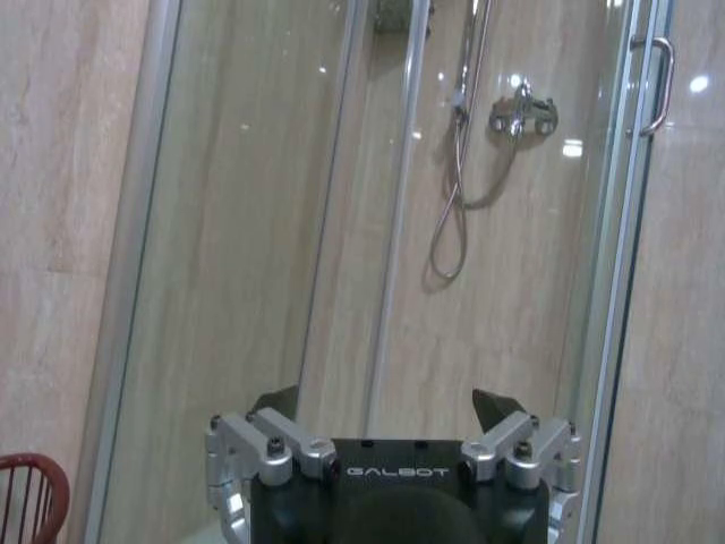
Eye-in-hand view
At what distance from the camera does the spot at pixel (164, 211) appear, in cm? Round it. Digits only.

67

